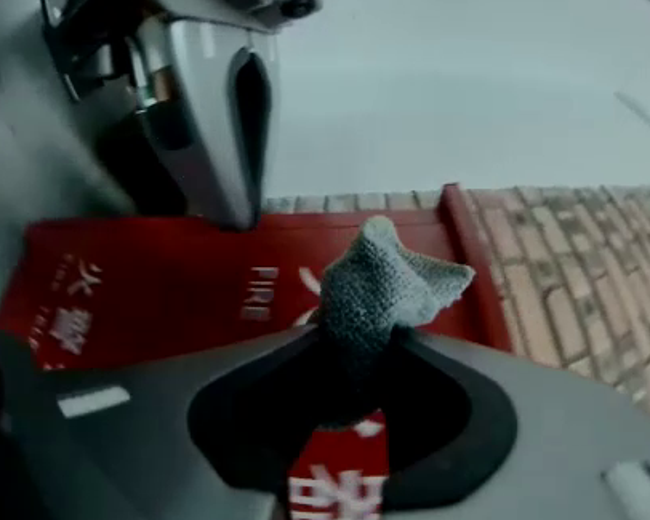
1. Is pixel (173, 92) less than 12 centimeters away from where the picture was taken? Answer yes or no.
yes
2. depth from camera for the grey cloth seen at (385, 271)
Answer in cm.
10.3
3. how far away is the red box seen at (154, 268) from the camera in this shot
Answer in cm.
19.4
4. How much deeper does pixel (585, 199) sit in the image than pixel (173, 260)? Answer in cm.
15.7
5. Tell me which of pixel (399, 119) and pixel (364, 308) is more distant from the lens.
pixel (399, 119)
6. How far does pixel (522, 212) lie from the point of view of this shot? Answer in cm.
37.5
